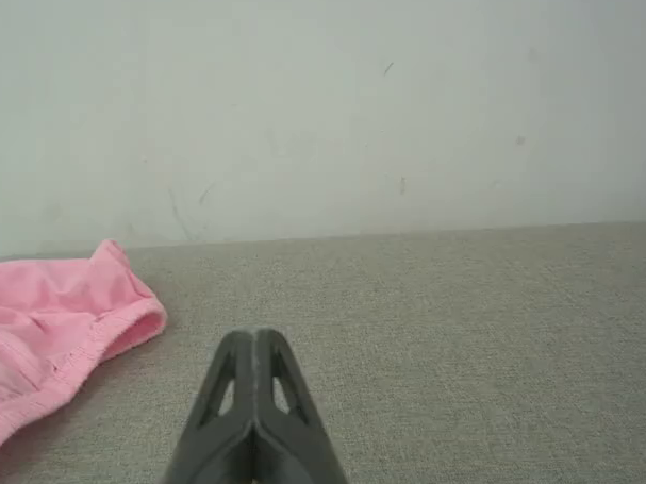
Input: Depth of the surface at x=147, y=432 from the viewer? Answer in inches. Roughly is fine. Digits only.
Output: 11
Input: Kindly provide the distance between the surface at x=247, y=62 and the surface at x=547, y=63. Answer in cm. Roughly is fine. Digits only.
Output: 30
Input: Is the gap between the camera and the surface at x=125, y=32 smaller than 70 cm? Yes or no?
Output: yes
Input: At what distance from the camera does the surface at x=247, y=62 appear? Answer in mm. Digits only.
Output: 530
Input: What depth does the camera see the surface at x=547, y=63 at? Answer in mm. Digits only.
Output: 563
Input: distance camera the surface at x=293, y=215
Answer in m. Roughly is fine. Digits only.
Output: 0.62
